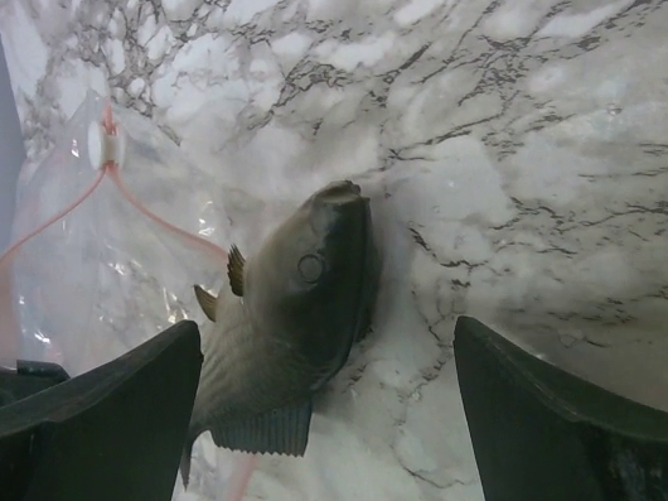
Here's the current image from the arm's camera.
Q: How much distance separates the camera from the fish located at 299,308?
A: 0.16 m
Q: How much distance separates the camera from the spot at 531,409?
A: 0.09 m
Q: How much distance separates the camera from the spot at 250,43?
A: 0.22 m
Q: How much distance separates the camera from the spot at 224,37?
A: 0.23 m
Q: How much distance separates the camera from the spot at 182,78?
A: 0.27 m
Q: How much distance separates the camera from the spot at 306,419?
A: 0.21 m
